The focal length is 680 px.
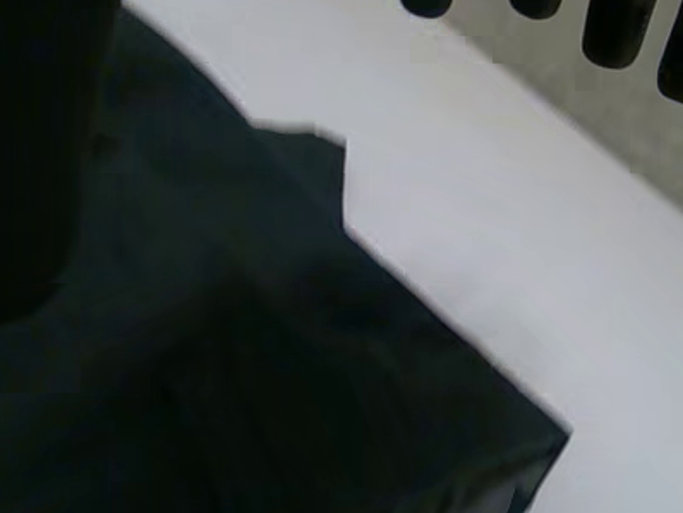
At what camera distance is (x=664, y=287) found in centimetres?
52.9

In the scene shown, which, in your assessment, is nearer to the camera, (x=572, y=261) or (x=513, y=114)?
(x=572, y=261)

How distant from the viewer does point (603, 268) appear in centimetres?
52.1

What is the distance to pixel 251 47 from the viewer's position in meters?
0.546

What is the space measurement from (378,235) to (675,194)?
33.0 cm

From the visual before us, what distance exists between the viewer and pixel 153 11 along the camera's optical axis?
533 mm

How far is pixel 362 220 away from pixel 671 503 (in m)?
0.273

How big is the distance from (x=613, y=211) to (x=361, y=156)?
235 millimetres

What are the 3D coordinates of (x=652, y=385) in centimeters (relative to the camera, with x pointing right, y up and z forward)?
(22.2, -9.2, 46.3)

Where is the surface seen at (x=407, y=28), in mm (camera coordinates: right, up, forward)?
(66, 226, 663)

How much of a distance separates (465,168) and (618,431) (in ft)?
0.762

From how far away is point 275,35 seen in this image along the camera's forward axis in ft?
1.866

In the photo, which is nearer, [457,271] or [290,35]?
[457,271]

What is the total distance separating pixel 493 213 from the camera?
52.1cm

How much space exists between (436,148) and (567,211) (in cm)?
12.3

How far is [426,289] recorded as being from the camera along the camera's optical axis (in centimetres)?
45.5

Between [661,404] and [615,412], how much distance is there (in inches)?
1.69

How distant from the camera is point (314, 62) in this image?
1.849ft

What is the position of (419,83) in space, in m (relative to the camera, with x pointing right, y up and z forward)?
(0.070, 0.155, 0.601)

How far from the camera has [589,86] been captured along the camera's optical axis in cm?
64.1
